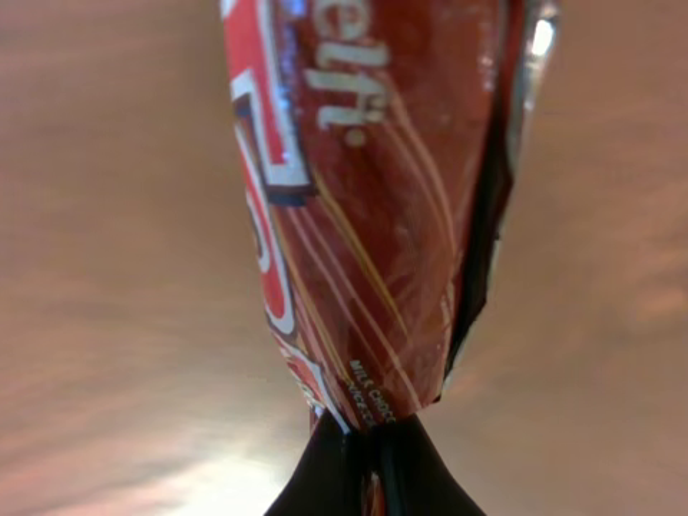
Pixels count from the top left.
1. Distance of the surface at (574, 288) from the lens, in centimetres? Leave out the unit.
25.3
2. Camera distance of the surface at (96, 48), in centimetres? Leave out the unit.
23.7
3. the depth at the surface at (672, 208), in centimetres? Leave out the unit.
25.7
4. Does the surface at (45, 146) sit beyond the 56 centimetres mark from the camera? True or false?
false
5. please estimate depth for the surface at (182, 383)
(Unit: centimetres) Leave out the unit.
24.0
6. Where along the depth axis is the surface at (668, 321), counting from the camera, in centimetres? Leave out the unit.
25.6
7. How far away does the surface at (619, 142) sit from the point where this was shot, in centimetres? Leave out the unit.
25.5
